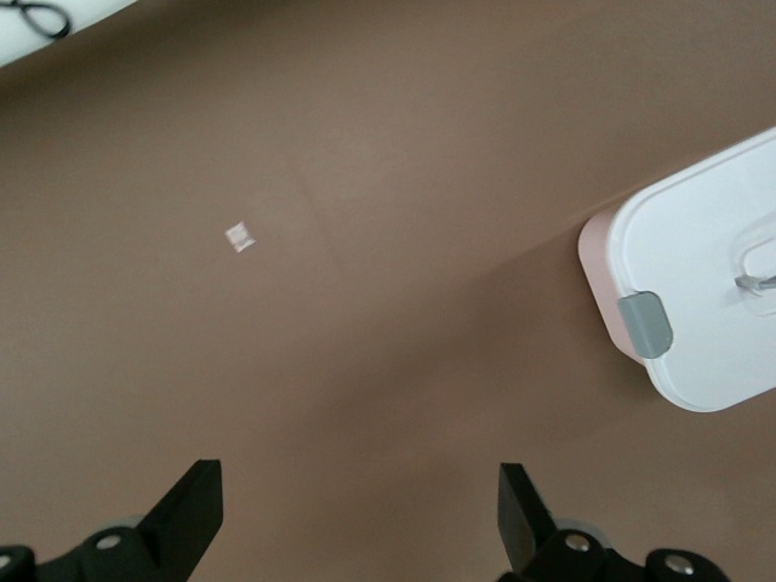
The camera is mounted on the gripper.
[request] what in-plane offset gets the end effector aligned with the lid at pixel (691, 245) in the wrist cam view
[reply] Right: 296 millimeters and up: 86 millimeters
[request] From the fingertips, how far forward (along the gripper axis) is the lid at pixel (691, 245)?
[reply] 289 millimeters
